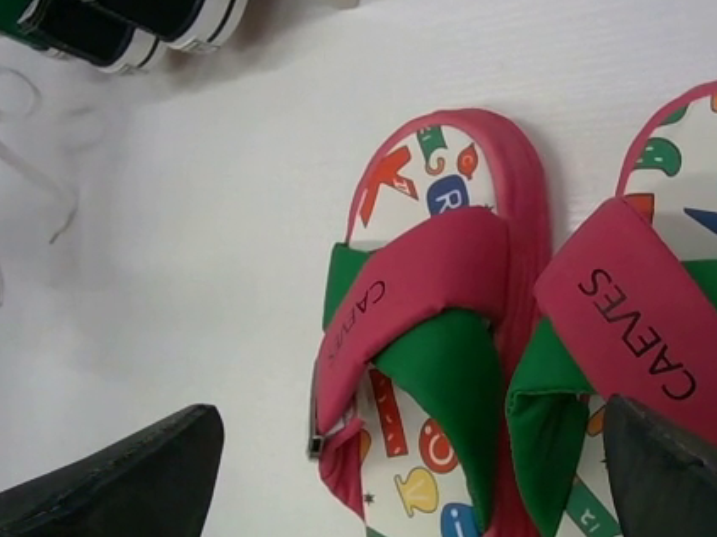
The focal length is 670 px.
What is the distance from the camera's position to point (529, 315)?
0.263 meters

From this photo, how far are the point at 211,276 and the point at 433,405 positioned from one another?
25.8 cm

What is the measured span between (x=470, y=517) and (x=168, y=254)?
30.5 cm

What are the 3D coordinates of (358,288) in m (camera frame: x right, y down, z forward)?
(0.000, 0.008, 0.262)

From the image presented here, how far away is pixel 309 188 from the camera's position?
1.304 feet

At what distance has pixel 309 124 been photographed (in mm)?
401

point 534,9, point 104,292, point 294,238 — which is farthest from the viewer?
point 104,292

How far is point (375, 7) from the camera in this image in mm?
371

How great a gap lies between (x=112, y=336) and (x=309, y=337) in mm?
214

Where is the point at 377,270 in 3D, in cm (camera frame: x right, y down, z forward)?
(0.7, 0.1, 25.6)

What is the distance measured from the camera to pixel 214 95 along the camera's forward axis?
1.519ft

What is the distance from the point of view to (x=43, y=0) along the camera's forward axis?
0.406m

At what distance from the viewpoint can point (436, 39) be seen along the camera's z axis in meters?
0.343

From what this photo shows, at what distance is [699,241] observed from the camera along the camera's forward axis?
8.40 inches

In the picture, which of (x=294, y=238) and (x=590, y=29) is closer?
(x=590, y=29)

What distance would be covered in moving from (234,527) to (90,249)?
10.26 inches

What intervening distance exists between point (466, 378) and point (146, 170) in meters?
0.351

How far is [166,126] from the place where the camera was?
1.633 feet

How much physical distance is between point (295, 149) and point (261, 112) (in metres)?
0.041

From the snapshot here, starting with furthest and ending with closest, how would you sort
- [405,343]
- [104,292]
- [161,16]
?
[104,292]
[161,16]
[405,343]

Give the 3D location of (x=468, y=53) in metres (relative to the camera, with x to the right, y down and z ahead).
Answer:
(0.054, -0.104, 0.329)

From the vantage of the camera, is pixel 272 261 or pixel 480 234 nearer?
pixel 480 234
